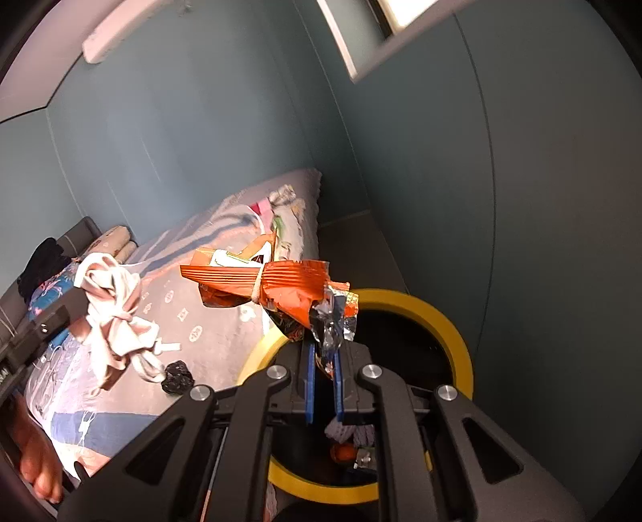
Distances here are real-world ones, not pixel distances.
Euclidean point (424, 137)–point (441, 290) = 34.8cm.
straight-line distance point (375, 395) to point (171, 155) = 205.5cm.
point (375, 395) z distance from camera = 7.2cm.
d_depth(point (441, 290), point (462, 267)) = 16.1cm.
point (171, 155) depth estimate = 152.0cm.
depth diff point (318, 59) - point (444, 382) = 96.8cm.
